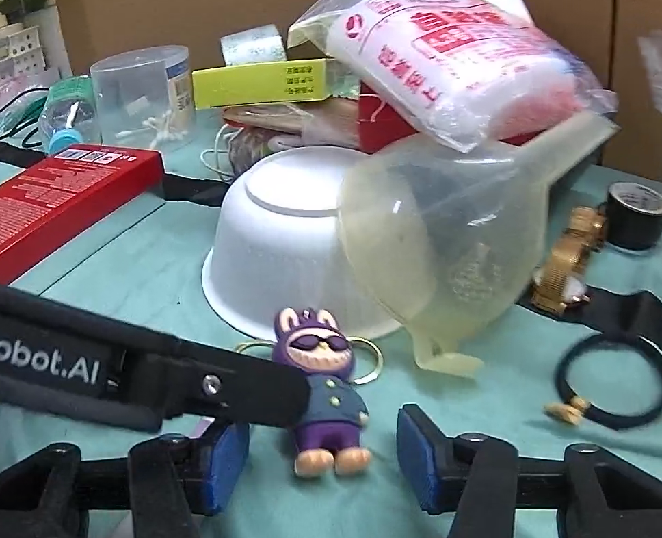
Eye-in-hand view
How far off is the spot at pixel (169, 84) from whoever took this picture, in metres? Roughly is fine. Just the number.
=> 0.39
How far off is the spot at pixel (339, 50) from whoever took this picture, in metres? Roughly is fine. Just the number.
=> 0.22
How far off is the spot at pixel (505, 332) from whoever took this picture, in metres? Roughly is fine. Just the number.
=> 0.21
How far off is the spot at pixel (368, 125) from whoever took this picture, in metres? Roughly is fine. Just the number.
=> 0.23
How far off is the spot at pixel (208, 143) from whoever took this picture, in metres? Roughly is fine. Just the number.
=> 0.42
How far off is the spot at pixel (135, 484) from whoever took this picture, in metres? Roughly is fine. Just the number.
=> 0.07
